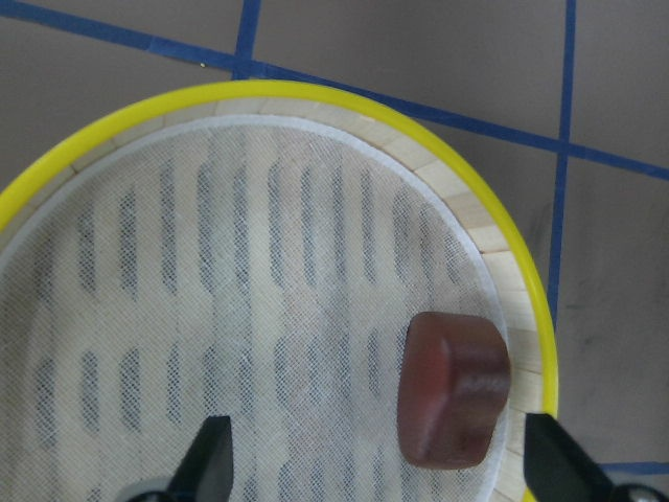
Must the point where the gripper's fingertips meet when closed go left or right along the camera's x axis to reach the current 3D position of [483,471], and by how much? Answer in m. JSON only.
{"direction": "right", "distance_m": 0.051}

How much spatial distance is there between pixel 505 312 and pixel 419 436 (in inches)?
2.67

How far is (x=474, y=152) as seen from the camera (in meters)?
0.33

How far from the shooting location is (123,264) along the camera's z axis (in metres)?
0.17

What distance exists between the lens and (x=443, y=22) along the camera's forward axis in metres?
0.33

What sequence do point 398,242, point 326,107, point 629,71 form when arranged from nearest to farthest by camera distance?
point 326,107 → point 398,242 → point 629,71

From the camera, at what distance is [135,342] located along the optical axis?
174mm

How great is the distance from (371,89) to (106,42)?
0.15 m

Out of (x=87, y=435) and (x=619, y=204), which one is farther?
(x=619, y=204)

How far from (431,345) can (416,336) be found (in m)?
0.01

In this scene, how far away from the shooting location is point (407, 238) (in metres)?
0.21

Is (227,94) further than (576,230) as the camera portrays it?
No

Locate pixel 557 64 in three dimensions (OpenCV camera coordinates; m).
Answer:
(0.164, -0.140, 0.363)

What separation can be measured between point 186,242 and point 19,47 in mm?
156

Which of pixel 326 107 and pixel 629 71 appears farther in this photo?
pixel 629 71

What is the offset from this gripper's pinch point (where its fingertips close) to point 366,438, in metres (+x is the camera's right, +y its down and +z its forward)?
(0.000, 0.021, 0.042)

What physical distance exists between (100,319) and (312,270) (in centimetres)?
8.0

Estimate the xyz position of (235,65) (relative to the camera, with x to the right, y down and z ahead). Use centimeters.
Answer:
(-6.0, -10.7, 28.0)

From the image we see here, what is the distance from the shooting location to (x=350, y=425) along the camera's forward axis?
0.20 metres

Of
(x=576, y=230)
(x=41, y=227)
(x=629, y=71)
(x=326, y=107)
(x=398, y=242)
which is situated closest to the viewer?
(x=41, y=227)

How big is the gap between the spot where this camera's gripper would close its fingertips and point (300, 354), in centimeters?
4.8

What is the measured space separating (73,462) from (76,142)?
10.7 cm

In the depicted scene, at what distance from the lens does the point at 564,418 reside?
1.146 ft

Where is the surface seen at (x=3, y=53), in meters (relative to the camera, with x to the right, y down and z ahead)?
(-0.168, -0.098, 0.240)

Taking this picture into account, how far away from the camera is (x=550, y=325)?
20.1cm

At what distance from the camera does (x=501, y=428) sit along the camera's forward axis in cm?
21.1

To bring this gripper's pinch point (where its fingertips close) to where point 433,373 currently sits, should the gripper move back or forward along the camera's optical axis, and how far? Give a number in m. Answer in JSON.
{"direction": "forward", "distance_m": 0.028}
